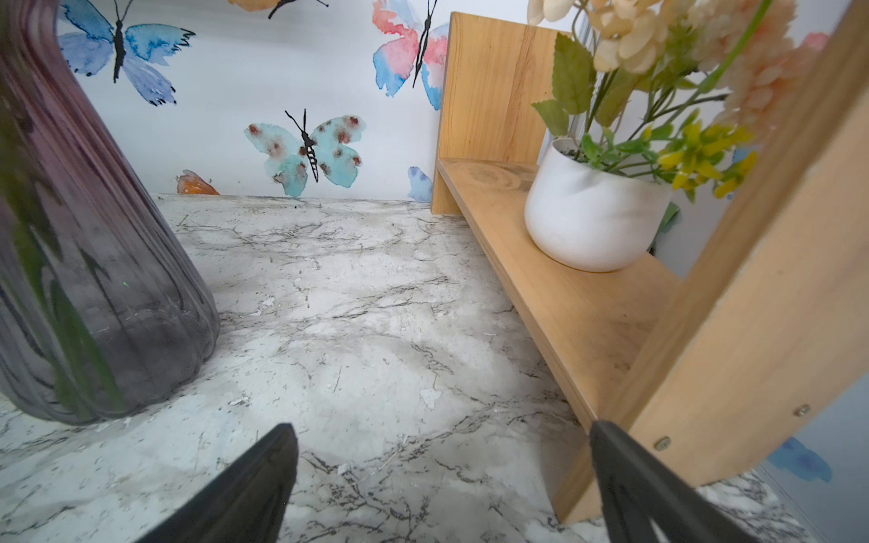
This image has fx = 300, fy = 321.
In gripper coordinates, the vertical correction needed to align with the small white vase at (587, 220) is 2.4 cm up.
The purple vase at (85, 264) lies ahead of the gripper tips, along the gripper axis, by 6.2 cm.
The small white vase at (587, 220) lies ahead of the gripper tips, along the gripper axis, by 13.7 cm.
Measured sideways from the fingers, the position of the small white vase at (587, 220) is 10.1 cm to the right.
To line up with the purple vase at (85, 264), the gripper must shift left.
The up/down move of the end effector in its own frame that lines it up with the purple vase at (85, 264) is 2.8 cm up.
